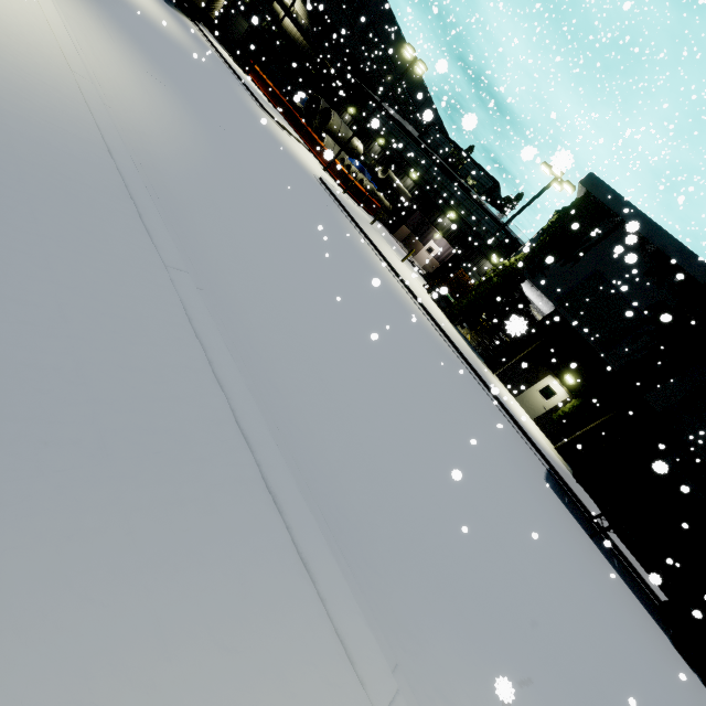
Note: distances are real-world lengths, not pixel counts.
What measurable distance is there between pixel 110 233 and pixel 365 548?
4.77 meters

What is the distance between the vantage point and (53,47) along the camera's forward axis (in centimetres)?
635

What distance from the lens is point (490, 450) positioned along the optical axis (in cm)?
1090

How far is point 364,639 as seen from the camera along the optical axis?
119 inches

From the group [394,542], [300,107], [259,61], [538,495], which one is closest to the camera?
[394,542]

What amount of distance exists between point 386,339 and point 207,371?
731cm

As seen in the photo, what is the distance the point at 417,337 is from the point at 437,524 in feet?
29.6

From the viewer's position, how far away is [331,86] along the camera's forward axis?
41688mm

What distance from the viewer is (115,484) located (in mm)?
2434

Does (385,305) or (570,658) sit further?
(385,305)

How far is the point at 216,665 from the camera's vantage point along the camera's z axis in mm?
2188

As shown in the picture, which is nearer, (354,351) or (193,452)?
(193,452)

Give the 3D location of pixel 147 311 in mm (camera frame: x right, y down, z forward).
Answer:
(-2180, -438, 3740)

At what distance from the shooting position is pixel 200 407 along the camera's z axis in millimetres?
3420

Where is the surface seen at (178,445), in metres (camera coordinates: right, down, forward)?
(-1.48, 0.78, 2.98)

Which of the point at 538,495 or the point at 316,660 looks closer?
the point at 316,660

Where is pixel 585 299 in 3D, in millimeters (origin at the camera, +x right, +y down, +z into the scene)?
(12899, -2972, 19609)

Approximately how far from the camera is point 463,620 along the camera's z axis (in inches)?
183

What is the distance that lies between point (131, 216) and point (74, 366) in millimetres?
2784

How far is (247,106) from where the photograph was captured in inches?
862

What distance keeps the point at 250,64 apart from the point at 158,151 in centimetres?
3711

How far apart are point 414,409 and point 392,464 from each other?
2.64 metres

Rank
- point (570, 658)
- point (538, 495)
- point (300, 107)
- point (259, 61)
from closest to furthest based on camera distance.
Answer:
1. point (570, 658)
2. point (538, 495)
3. point (300, 107)
4. point (259, 61)
